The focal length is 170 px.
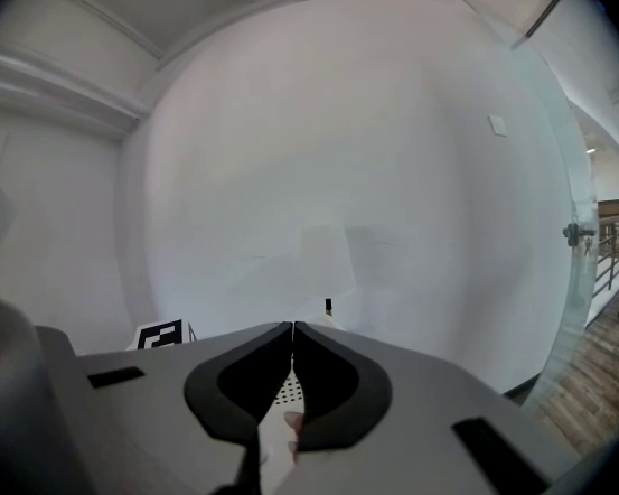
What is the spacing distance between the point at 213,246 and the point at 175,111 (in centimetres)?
86.8

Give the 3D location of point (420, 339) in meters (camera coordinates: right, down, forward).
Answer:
(0.406, 0.337, 0.521)

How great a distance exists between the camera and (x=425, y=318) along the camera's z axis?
514mm

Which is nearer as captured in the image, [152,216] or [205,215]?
[205,215]

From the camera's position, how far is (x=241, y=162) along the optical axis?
58.3 cm

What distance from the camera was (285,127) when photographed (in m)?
0.538

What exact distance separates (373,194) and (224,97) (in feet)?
2.627

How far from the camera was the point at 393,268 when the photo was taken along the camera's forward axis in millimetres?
524

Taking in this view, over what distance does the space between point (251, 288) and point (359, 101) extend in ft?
2.660

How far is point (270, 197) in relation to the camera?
0.575 metres

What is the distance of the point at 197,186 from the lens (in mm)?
633

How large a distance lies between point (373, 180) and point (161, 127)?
3.983 feet

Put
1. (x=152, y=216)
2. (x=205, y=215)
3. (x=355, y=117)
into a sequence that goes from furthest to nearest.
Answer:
(x=152, y=216) > (x=205, y=215) > (x=355, y=117)

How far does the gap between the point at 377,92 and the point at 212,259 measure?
932 millimetres

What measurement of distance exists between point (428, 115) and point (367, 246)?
1.752 feet

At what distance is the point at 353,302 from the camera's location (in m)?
0.556

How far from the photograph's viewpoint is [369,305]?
54.6 centimetres

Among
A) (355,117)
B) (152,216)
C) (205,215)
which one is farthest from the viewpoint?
(152,216)

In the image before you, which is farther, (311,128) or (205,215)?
(205,215)

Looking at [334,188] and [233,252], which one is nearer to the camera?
[334,188]

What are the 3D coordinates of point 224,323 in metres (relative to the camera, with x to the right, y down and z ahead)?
(-0.373, 0.341, 0.664)

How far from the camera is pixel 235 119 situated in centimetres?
56.9

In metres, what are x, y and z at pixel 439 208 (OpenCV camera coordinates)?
(0.430, -0.123, 0.479)
